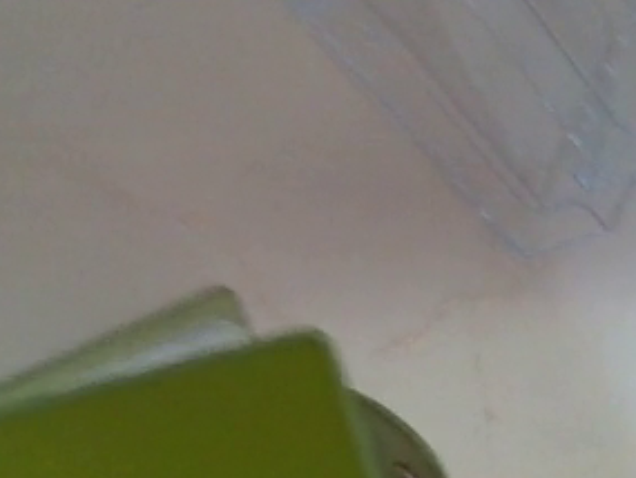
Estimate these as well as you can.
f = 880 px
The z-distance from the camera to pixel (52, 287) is 17.9 centimeters.
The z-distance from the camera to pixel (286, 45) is 22.2 centimeters.
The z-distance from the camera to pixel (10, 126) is 17.9 centimeters.
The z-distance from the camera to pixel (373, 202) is 23.2 centimeters.
